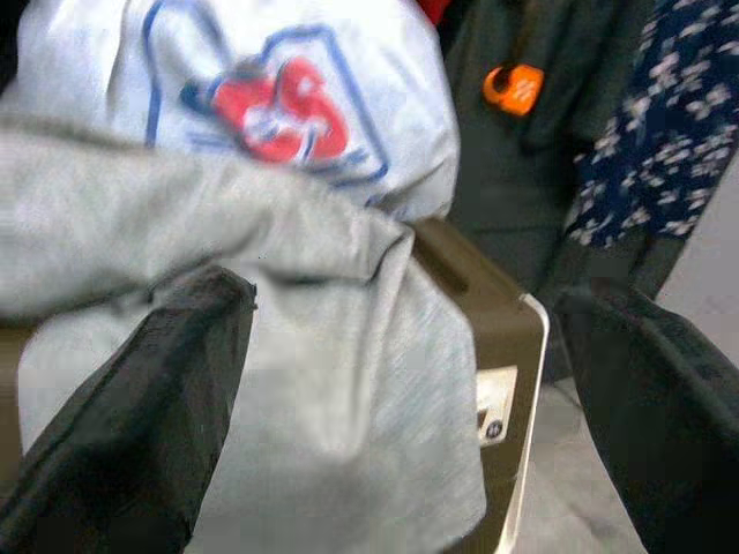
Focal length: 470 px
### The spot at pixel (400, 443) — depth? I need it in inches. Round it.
9 in

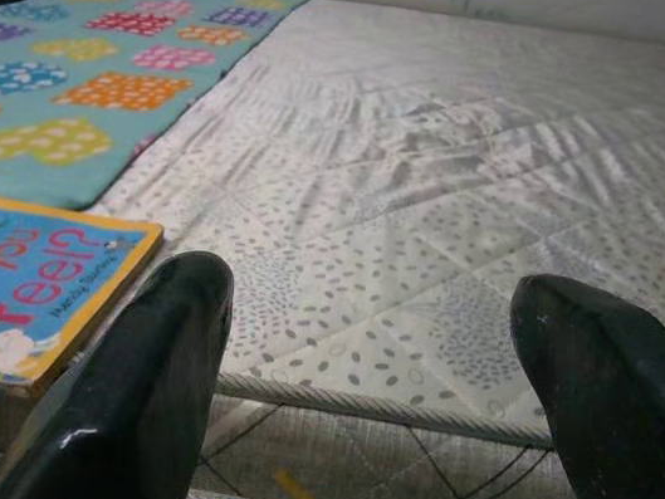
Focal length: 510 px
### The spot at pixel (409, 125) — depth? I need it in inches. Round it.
25 in

